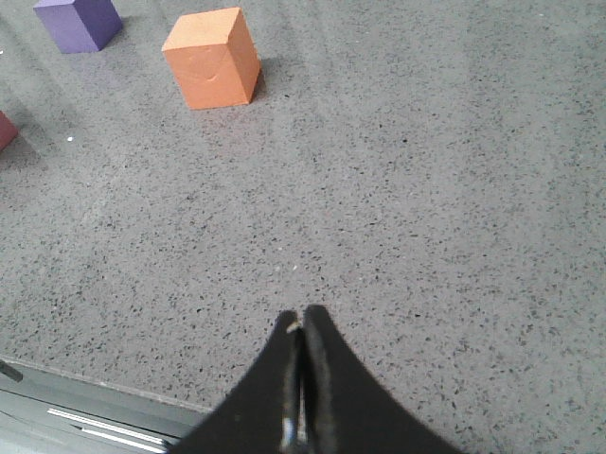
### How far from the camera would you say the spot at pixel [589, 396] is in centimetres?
Looks like 21.3 cm.

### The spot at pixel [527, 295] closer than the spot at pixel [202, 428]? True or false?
False.

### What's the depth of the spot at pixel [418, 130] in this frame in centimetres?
That's 35.3 cm.

